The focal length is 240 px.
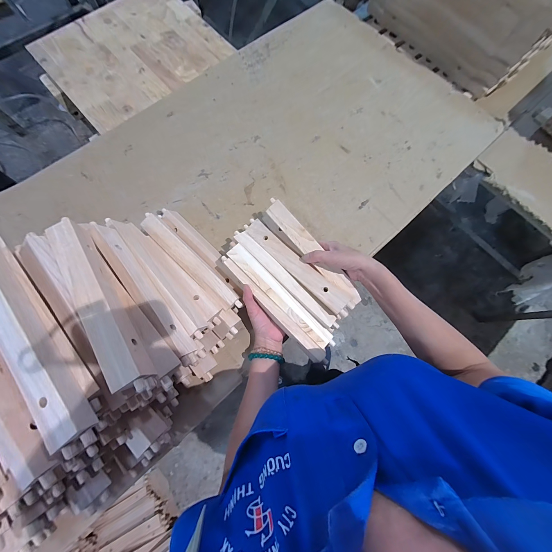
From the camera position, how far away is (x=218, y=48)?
711 millimetres

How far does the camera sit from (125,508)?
0.992m

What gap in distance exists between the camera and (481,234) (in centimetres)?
132.7

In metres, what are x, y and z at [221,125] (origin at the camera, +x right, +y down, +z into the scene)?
(-0.137, -0.379, 0.611)

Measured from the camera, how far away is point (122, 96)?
0.665 meters

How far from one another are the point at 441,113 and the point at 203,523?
35.36 inches

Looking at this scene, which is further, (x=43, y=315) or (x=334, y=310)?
(x=334, y=310)

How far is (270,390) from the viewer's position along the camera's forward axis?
41.3cm

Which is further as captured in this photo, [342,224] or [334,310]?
[342,224]

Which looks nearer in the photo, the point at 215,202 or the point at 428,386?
the point at 428,386

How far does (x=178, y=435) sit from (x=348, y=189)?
62.2 cm

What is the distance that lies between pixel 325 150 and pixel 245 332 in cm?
47.6

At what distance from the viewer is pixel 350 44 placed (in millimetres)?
678

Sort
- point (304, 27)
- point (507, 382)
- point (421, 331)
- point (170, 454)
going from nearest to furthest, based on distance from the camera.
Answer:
1. point (507, 382)
2. point (421, 331)
3. point (304, 27)
4. point (170, 454)

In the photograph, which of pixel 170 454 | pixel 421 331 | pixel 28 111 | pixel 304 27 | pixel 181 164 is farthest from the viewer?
pixel 28 111

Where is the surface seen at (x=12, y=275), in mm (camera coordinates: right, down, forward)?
(-314, 0, 290)

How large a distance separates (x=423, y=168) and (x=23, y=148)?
2.186 meters

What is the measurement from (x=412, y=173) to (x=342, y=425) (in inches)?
23.25

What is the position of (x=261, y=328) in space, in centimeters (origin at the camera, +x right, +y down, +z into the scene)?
(-2.8, 10.0, 46.1)

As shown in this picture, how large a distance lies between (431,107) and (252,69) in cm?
48.4

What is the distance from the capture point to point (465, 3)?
2.103ft

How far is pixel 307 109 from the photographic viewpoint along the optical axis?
626 mm

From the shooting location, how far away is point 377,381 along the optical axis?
26.2 cm
